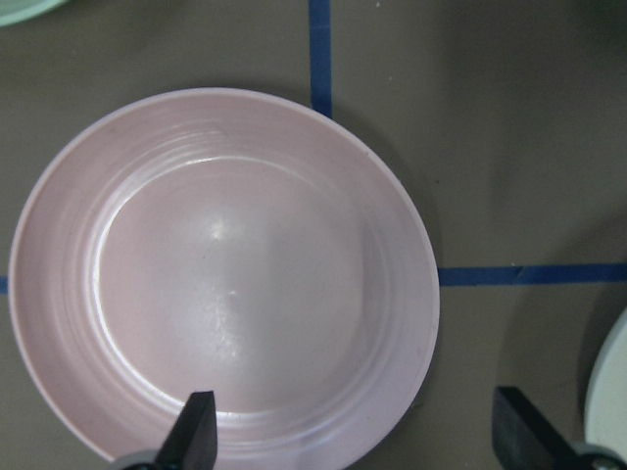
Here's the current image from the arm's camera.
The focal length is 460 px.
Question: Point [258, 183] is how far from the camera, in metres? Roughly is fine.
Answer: 0.23 metres

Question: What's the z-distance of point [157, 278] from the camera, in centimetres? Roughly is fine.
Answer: 24 centimetres

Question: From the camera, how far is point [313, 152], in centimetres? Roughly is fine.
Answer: 22 centimetres

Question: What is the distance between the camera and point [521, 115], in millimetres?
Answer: 217 millimetres

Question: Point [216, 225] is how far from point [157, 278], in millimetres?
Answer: 44 millimetres

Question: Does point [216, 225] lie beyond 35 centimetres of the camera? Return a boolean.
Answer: false

